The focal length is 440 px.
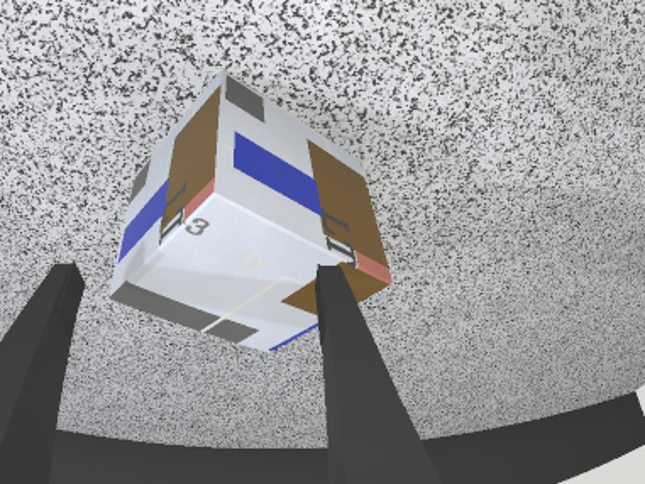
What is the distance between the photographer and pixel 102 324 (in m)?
0.28

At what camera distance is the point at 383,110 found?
6.81 inches

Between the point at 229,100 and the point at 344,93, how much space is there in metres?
0.05

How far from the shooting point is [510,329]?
1.233 feet

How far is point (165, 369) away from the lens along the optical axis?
0.35 metres

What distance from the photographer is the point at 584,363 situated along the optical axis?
1.783 ft

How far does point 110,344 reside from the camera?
309mm

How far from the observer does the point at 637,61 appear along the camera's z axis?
16.6 centimetres

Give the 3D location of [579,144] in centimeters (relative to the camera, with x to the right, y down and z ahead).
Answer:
(13.7, -4.6, 20.4)

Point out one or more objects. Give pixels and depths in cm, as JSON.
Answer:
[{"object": "box", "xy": [244, 222], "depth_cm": 11.8}]

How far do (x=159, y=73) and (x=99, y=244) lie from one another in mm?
112

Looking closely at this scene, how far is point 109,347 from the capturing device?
1.027ft

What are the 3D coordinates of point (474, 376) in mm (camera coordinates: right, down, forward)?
(173, 153, 469)
